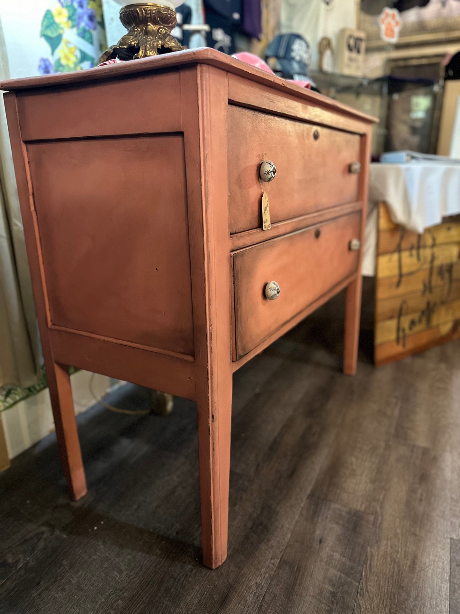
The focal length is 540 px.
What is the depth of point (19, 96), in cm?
105.7
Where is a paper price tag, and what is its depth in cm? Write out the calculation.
Pixel: (265, 212)
Opposite edges: (264, 192), (266, 229)
Size in the image = √((266 − 264)² + (229 − 192)²) = 37 px
Real size ≈ 7.4 cm
Distance = focal length × real size / size in the image = 540 × 7.4 / 37 = 108.0 cm
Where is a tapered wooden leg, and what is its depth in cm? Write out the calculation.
Pixel: (215, 466)
Opposite edges: (213, 567), (219, 372)
Size in the image = √((219 − 213)² + (567 − 372)²) = 195 px
Real size ≈ 37.7 cm
Distance = focal length × real size / size in the image = 540 × 37.7 / 195 = 104.4 cm
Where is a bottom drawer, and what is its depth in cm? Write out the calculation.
Pixel: (292, 274)
Opposite edges: (235, 321), (359, 217)
Size in the image = √((359 − 235)² + (321 − 217)²) = 162 px
Real size ≈ 36.3 cm
Distance = focal length × real size / size in the image = 540 × 36.3 / 162 = 121.0 cm
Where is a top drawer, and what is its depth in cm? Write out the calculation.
Pixel: (293, 162)
Opposite edges: (228, 166), (358, 175)
Size in the image = √((358 − 228)² + (175 − 166)²) = 130 px
Real size ≈ 27.9 cm
Distance = focal length × real size / size in the image = 540 × 27.9 / 130 = 115.9 cm
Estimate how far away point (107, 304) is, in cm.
108.5
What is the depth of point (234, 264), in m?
0.994
